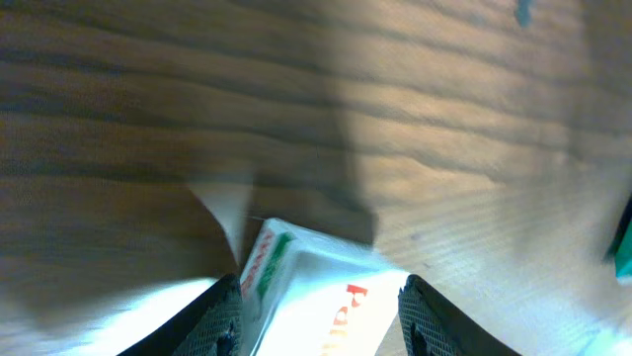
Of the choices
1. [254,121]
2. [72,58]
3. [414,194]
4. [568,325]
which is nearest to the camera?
[72,58]

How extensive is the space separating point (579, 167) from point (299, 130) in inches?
7.91

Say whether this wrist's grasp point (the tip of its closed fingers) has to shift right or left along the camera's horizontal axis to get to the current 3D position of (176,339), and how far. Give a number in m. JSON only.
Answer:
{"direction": "left", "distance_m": 0.026}

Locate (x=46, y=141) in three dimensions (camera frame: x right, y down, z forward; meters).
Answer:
(-0.062, -0.008, 0.073)

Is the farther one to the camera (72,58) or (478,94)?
(478,94)

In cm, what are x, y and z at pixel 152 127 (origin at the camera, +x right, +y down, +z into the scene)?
(-4.3, -1.3, 8.2)

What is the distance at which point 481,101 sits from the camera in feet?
0.462

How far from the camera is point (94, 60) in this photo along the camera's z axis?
7.3 cm

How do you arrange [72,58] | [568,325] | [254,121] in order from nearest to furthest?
[72,58]
[254,121]
[568,325]

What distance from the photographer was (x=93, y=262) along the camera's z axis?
0.276 ft

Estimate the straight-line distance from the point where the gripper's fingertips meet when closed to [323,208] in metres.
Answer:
0.031

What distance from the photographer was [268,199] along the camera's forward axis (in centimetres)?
10.4

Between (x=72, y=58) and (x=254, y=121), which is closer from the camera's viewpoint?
(x=72, y=58)

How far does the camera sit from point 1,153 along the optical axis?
7.0 centimetres

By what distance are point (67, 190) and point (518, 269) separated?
231 mm

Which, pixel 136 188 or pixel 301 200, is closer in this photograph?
pixel 136 188

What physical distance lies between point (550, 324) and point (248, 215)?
27.6cm

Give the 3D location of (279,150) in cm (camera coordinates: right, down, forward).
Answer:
(-1.2, -0.9, 10.1)

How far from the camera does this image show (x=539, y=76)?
6.19 inches

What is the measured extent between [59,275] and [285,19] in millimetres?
91

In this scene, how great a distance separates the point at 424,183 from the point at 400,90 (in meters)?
0.042

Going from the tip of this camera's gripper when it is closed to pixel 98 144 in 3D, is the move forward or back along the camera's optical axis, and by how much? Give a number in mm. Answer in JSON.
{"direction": "back", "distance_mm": 17}

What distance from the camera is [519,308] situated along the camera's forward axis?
0.712ft

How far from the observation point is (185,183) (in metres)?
0.090

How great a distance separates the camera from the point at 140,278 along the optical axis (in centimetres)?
9.1

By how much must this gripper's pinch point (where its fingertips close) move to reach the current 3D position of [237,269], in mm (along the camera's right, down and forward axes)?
(-26, -4, 10)

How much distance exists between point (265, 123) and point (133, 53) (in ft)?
0.122
